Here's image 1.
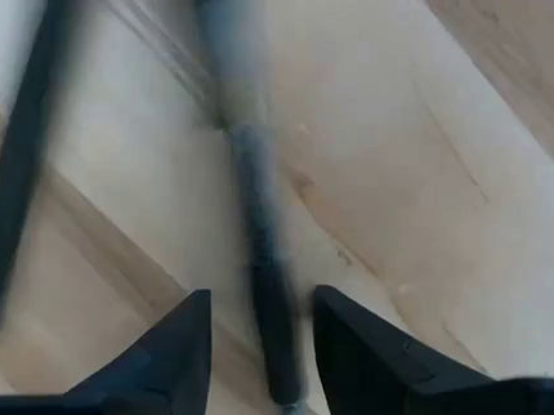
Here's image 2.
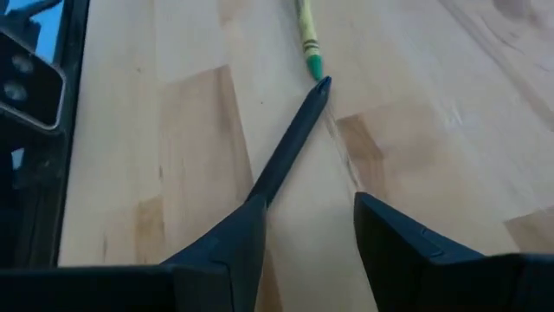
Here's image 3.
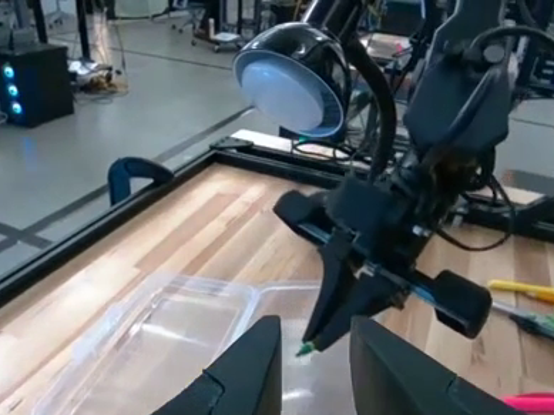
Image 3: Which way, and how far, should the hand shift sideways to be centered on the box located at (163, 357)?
left 119mm
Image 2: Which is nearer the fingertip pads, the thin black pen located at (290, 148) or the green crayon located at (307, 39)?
the thin black pen
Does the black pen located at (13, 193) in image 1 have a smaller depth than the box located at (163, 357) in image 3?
yes
